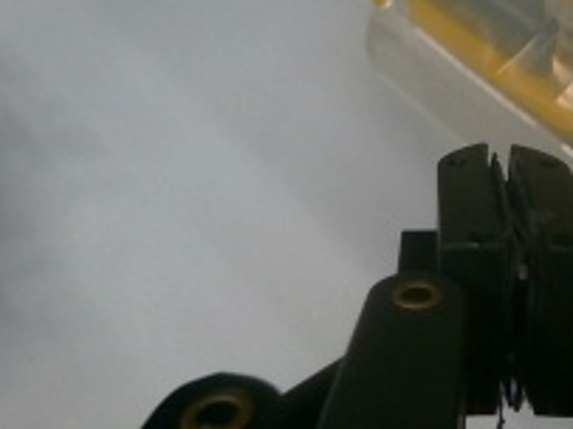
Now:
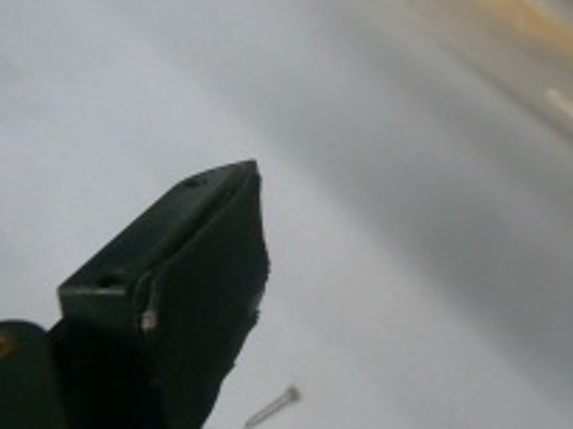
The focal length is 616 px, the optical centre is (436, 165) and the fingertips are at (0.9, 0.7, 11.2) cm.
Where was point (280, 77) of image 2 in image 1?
[331, 161]
